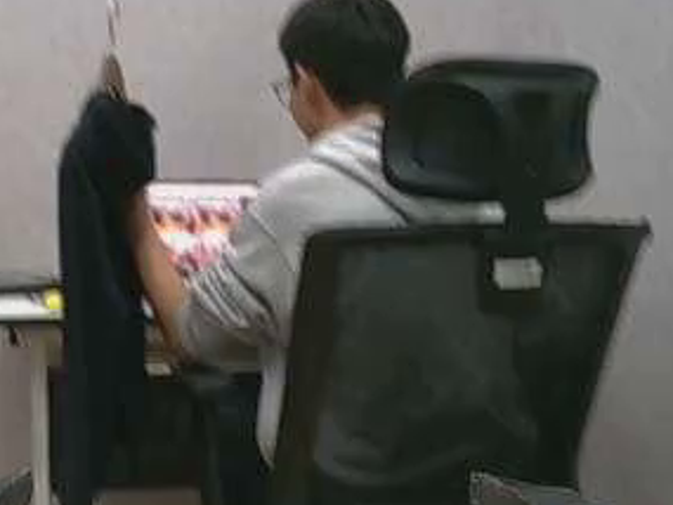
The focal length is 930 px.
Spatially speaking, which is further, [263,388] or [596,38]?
[596,38]

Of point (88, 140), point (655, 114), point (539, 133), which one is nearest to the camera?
point (539, 133)

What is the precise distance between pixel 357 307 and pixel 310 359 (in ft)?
0.28

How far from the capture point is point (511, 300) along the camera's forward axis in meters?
1.11

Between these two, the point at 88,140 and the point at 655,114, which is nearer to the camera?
the point at 88,140

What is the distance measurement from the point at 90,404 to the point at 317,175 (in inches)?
18.33

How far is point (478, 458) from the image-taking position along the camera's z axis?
123.5cm

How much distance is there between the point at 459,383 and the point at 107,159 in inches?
23.11

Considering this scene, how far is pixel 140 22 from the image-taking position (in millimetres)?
2249

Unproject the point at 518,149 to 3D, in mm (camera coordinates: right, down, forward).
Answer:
(187, -107, 1009)

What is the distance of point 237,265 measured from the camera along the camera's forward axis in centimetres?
130.2

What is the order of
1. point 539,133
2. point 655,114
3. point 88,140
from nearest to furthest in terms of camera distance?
1. point 539,133
2. point 88,140
3. point 655,114

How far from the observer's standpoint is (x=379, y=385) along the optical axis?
1.15 meters

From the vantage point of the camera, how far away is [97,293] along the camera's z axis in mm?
1304

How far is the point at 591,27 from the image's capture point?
6.771ft

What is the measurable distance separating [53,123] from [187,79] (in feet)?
1.15

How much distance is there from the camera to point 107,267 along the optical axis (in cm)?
132.1

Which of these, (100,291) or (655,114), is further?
(655,114)

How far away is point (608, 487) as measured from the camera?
1.98 m

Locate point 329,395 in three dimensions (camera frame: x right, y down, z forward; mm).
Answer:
(-11, 174, 1133)

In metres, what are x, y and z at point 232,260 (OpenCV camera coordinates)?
(-0.149, 0.012, 1.310)

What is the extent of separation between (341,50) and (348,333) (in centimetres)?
50.1

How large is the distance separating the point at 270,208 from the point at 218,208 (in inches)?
34.28
